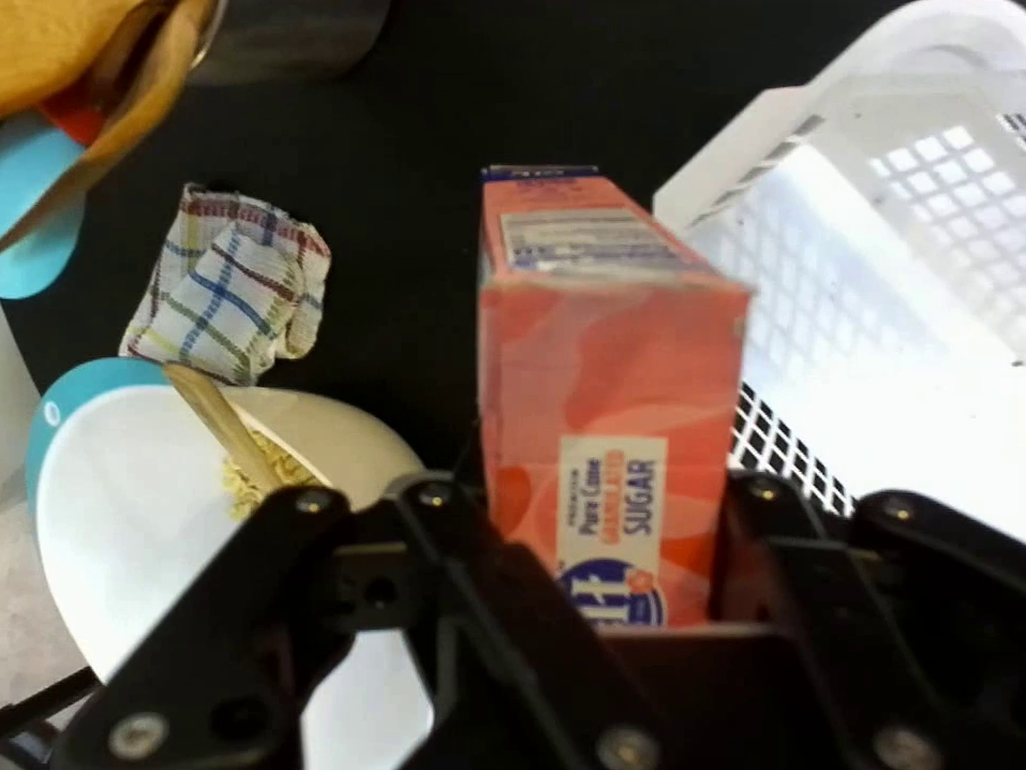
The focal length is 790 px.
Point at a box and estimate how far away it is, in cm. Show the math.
Pixel: (609, 312)
Edge pixels: (480, 395), (735, 402)
Span in the image = √((735 - 480)² + (402 - 395)²) = 255 px
True span ≈ 4.1 cm
Distance = focal length × true span / span in the image = 790 × 4.1 / 255 = 12.7 cm
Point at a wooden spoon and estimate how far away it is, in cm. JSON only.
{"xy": [161, 78], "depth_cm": 29.5}
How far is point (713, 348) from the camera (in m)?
0.122
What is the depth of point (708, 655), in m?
0.093
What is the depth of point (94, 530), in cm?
51.2
